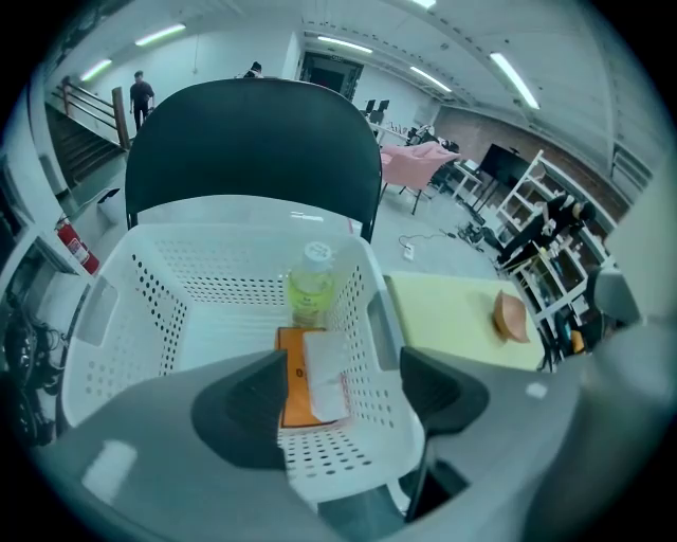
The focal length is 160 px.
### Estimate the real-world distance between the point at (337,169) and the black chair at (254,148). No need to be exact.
0.12 m.

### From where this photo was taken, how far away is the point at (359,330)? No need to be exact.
0.19 m.

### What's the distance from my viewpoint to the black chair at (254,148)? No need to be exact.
0.17 m.

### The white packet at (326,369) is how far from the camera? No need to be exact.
0.21 m.

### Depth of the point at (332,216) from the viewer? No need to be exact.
1.31 m.

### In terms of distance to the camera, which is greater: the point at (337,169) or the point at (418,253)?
The point at (418,253).

